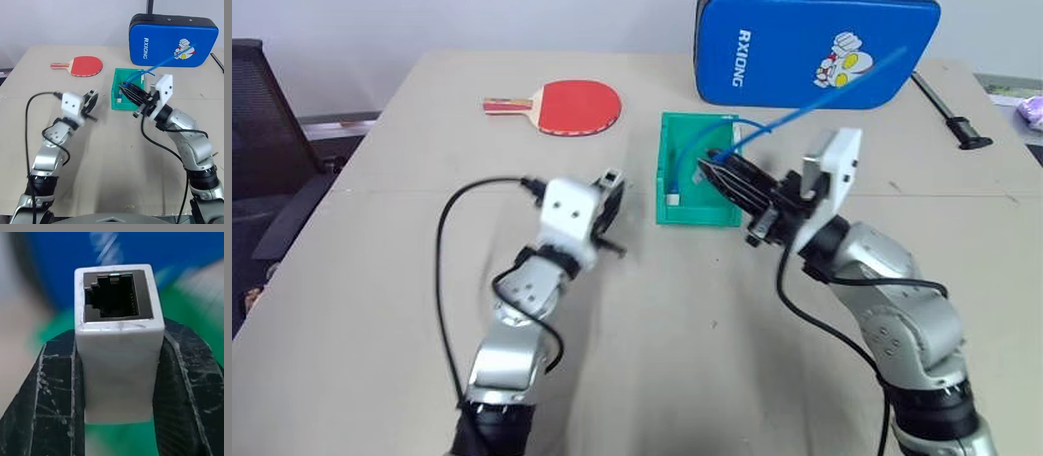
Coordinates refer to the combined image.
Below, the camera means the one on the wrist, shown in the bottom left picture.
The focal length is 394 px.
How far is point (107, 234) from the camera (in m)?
0.392
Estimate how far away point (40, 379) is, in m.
0.072
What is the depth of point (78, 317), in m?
0.084
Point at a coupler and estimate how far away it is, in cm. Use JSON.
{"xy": [119, 335], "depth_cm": 7.9}
